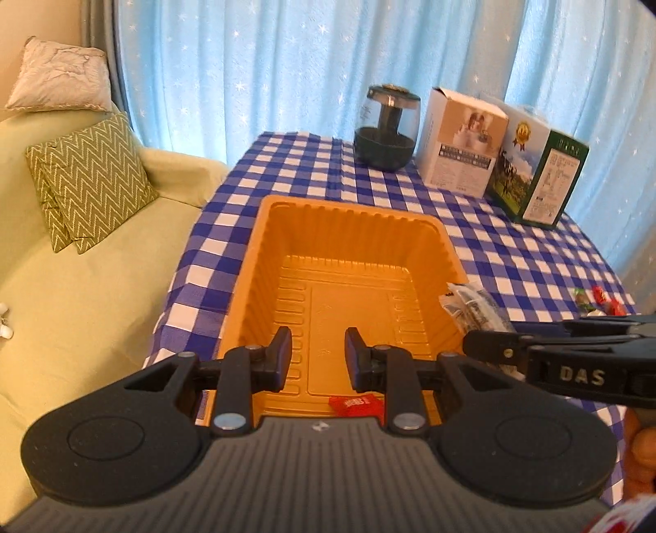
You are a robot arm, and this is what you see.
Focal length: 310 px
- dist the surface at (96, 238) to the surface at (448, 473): 106.6 cm.
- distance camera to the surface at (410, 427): 5.7 cm.
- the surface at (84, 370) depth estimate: 51.9 cm.
